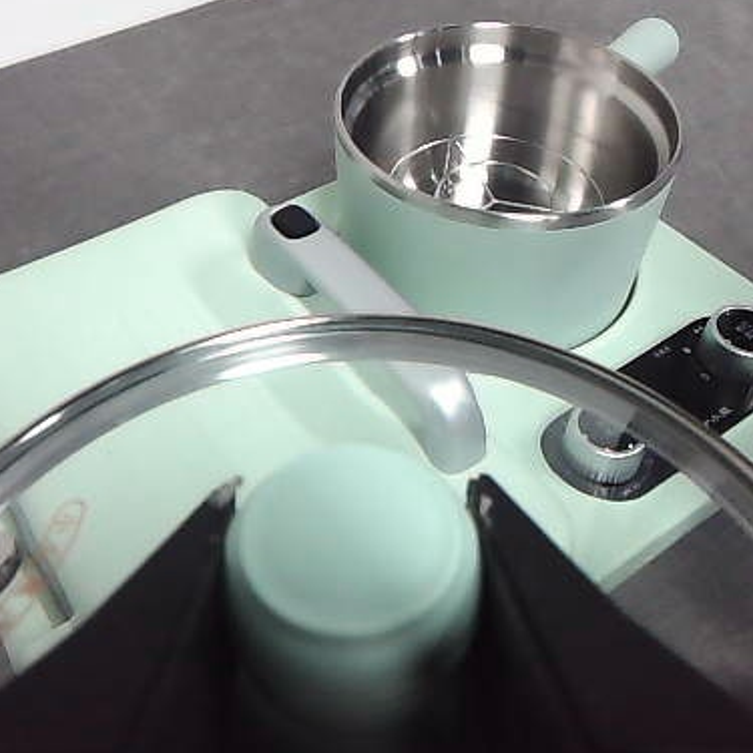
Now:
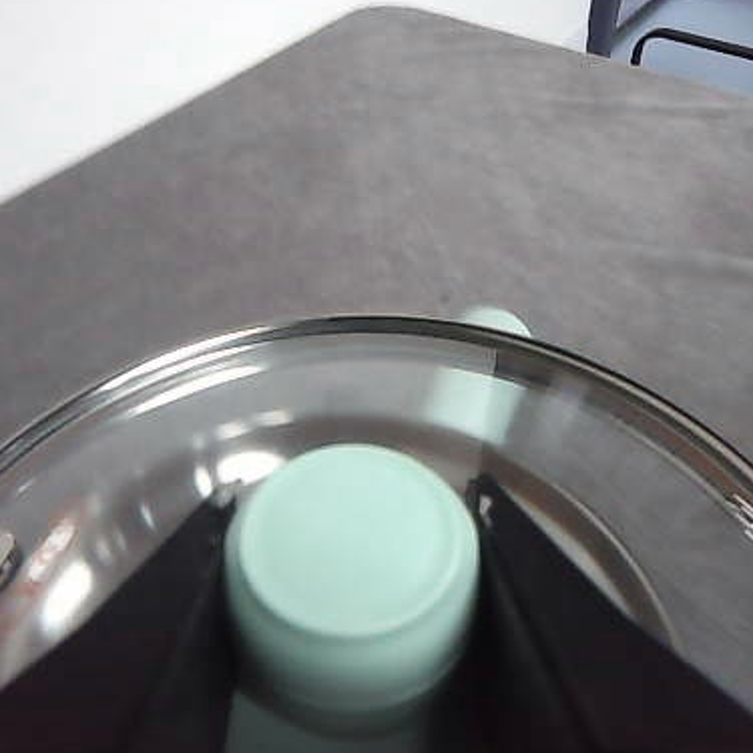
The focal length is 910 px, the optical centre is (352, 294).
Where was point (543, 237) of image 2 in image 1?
[744, 44]
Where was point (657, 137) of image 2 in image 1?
out of view
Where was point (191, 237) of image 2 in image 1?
[471, 0]
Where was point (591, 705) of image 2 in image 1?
on the gripper
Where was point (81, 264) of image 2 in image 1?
[391, 3]
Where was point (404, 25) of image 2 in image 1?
out of view
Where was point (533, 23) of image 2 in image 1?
out of view
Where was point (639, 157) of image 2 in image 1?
out of view
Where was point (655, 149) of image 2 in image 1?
out of view
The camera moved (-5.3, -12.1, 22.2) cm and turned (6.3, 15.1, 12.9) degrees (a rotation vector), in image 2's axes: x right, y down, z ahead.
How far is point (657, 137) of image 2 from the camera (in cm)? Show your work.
In image 1: out of view, so can't triangulate
Depth by eye ≈ 68.1 cm
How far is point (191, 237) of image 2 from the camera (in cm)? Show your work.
In image 1: (471, 0)
Lens distortion: small
Without the rotation = (471, 0) rotated by (-6.3, -15.1, -12.9) degrees = (175, 113)
Disparity in y = 113 - 237 = -124 px
Pixels from centre = 113 - 294 = -181 px
Depth = (focal length · move down - pixels from centre · move ahead) / disparity = (910 · (-12.1) - (-181) · 22.2) / (-124) = (-11011 - (-4018.2)) / (-124) = -6992.8 / (-124) = 56.4 cm
